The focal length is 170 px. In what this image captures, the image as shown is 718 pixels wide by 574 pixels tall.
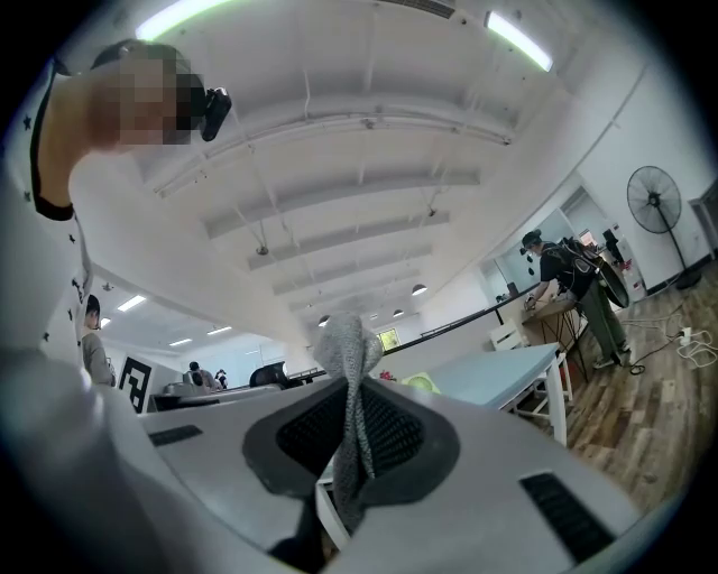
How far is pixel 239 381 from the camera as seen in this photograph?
164.54 inches

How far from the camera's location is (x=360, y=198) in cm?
291.5

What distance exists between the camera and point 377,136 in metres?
1.888

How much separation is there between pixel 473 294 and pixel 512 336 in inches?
153.59

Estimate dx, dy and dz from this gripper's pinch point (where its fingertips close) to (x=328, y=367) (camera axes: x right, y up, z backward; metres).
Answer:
(-0.016, -0.001, -0.008)

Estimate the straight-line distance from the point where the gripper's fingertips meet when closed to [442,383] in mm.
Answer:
943

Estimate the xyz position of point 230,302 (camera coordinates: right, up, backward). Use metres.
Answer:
(-2.490, -0.186, -2.797)

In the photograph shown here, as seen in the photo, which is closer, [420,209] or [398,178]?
[398,178]

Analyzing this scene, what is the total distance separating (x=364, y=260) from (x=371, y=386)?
5.153m

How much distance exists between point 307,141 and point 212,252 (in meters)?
2.465

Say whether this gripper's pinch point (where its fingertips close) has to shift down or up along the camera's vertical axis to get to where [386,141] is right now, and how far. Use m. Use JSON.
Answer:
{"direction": "up", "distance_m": 2.291}

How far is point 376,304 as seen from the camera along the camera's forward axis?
23.462 feet

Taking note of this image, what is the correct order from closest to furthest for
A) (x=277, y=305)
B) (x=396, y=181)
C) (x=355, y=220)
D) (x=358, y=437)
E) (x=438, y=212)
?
(x=358, y=437) → (x=396, y=181) → (x=355, y=220) → (x=438, y=212) → (x=277, y=305)

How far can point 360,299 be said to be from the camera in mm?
6796

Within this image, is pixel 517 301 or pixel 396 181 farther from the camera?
pixel 396 181

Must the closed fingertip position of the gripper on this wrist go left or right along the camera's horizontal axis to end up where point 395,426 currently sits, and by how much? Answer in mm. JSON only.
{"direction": "right", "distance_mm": 24}

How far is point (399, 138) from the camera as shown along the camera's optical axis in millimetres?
1990

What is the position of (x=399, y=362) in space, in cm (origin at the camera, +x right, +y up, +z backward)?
(30.2, -53.1, -120.6)

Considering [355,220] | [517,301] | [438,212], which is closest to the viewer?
[517,301]

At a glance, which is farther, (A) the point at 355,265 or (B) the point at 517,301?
(A) the point at 355,265

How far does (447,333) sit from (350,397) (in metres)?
1.432

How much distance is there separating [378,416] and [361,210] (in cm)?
365.6

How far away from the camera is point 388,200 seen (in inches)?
126.15

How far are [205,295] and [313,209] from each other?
93.10 inches

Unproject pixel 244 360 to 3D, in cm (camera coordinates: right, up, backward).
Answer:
(-364.3, -214.1, -451.0)

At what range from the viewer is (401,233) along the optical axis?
434.3cm

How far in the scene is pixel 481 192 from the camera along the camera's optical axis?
10.450 ft
